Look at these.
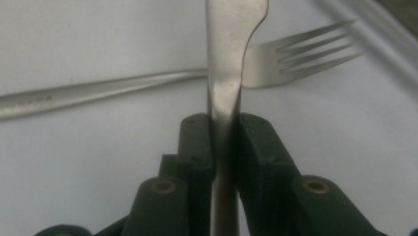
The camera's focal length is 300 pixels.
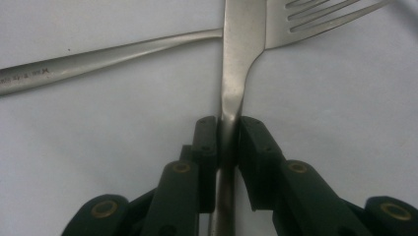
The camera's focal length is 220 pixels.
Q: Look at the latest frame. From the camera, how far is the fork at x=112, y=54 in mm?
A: That's 106 mm.
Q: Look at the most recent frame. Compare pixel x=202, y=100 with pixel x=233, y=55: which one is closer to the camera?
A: Pixel x=233, y=55 is in front.
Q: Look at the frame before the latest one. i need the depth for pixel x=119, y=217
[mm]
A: 154 mm, roughly.
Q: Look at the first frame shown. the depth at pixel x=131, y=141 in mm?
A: Pixel x=131, y=141 sits about 158 mm away.
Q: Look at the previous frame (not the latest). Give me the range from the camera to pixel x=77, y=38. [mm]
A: Looks like 164 mm.
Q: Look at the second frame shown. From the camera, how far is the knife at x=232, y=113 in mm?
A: The depth is 90 mm.
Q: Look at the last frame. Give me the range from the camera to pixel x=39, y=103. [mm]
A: Looks like 112 mm.
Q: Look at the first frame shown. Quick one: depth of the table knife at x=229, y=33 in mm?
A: It's about 87 mm away.
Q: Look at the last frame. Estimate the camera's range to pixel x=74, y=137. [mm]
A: 113 mm.
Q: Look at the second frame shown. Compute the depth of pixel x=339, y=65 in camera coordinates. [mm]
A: Close to 108 mm.
